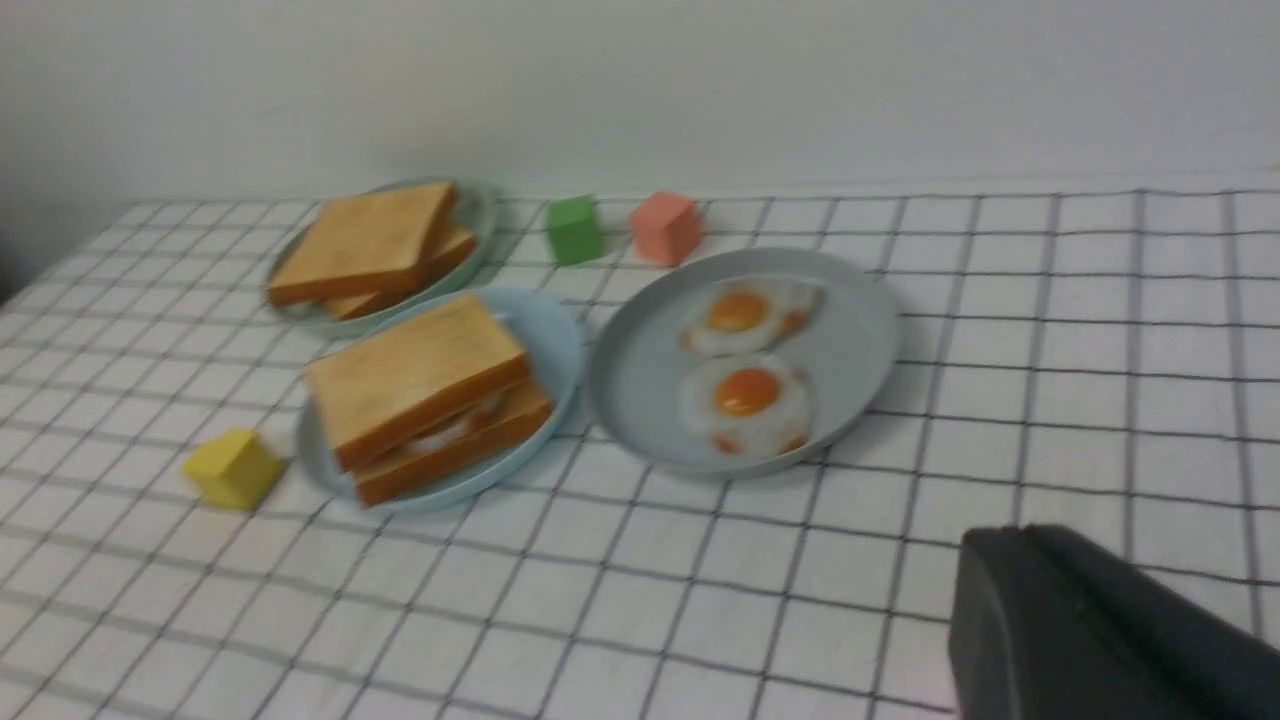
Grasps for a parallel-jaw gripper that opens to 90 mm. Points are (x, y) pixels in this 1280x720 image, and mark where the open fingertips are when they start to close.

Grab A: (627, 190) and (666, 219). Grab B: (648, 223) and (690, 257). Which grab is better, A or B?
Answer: B

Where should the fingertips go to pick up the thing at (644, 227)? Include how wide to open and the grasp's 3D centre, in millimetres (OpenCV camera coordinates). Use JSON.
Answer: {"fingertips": [[637, 272], [701, 208]], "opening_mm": 78, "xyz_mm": [8, -98, 645]}

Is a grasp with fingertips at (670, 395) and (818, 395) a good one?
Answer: Yes

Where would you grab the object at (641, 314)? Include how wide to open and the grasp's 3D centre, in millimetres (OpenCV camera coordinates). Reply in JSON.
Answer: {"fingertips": [[679, 366], [817, 378]], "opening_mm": 87, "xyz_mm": [52, -3, 539]}

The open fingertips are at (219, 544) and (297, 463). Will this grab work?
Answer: No

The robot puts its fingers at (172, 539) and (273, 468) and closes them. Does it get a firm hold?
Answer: No

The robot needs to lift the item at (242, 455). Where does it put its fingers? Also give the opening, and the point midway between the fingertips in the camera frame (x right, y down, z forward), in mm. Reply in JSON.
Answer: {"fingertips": [[192, 513], [288, 442]], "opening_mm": 69, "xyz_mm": [-263, 63, 574]}

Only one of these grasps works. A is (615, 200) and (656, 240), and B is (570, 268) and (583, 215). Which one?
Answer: B

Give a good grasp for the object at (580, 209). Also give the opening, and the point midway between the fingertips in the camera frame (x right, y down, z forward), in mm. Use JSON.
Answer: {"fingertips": [[526, 258], [631, 227]], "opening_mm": 82, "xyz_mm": [-59, -99, 670]}

